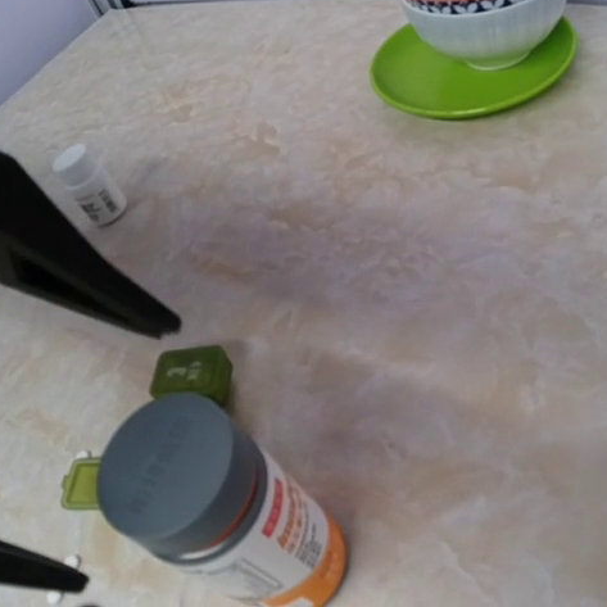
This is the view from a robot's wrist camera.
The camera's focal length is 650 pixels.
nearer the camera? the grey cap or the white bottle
The grey cap
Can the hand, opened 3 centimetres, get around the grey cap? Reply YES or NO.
NO
